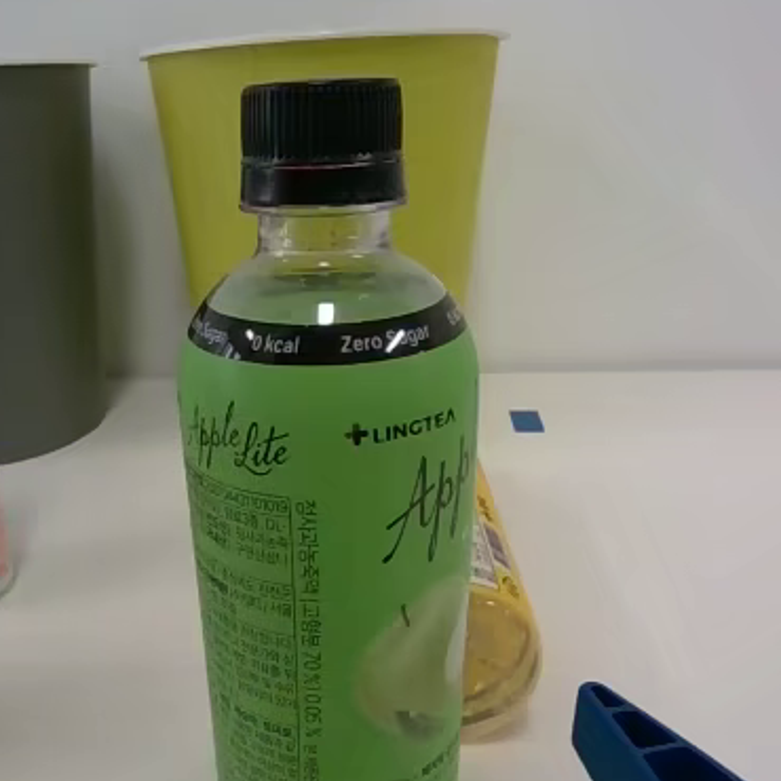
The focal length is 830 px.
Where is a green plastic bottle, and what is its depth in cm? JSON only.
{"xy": [328, 416], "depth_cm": 14.9}
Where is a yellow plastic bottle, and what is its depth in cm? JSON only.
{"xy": [505, 651], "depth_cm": 26.9}
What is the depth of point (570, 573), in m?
0.38
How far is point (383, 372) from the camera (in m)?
0.15
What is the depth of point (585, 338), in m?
0.62
